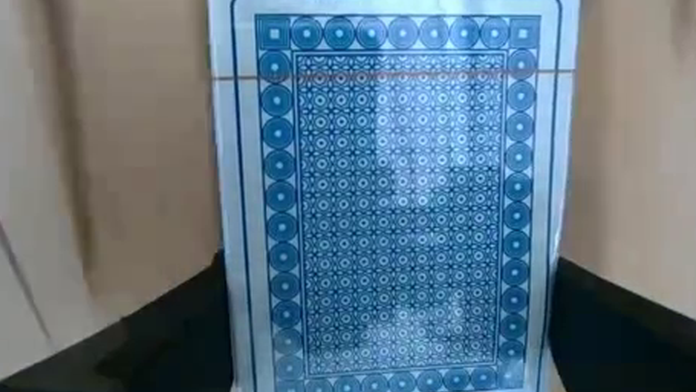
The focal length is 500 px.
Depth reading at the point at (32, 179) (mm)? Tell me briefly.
Along the camera's viewing axis, the point at (32, 179) is 106 millimetres out.
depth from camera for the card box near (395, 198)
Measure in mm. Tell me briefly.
The z-distance from the camera to the card box near (395, 198) is 89 millimetres.
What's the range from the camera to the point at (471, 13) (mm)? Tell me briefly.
The point at (471, 13) is at a depth of 85 millimetres.
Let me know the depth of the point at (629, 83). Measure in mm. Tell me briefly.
Relative to the camera, the point at (629, 83) sits at a depth of 125 millimetres.
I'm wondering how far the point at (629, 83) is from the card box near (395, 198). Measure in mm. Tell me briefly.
The distance of the card box near (395, 198) from the point at (629, 83) is about 79 millimetres.
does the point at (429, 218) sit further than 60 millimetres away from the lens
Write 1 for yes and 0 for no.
1
